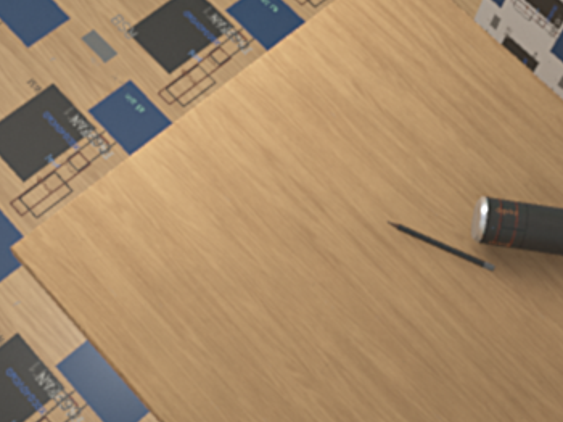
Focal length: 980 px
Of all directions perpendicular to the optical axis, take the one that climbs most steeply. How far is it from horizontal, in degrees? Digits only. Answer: 23
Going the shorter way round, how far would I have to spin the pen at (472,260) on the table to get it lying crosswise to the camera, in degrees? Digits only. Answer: 24
